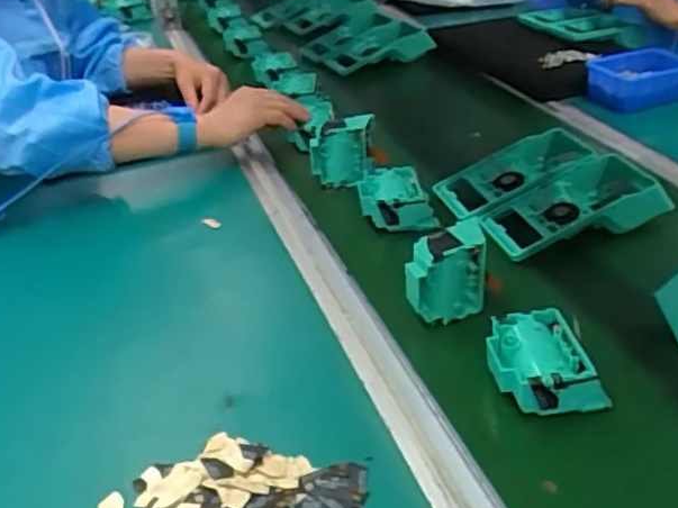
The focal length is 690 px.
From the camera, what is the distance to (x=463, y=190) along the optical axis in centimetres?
77.8

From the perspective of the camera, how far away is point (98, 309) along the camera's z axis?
649 millimetres

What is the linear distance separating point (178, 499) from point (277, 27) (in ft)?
3.814

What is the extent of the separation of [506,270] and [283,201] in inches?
10.27

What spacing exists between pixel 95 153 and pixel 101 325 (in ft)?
0.699

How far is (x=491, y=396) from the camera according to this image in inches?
20.71

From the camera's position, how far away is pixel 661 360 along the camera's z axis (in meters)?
0.547

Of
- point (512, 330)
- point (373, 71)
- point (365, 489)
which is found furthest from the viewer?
point (373, 71)

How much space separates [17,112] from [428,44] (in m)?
0.729

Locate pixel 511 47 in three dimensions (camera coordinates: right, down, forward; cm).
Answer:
(30.1, -36.2, 117.0)

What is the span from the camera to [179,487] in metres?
0.469

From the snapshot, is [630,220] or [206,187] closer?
[630,220]

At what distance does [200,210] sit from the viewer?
77.5 centimetres

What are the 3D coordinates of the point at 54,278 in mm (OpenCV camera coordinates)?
(-275, 22, 702)

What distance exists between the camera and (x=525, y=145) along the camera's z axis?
78.9 centimetres

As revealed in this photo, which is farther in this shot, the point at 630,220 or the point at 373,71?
the point at 373,71

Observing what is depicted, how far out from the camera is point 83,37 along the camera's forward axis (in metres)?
1.056

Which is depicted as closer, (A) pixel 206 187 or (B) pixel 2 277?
(B) pixel 2 277

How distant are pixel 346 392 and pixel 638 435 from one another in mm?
210

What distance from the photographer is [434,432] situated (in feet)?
1.614

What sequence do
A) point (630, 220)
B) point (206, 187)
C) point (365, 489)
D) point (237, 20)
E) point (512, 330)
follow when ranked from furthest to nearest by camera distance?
1. point (237, 20)
2. point (206, 187)
3. point (630, 220)
4. point (512, 330)
5. point (365, 489)

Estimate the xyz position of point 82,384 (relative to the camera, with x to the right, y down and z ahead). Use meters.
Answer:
(-0.196, 0.100, 0.562)

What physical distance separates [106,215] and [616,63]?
0.779m
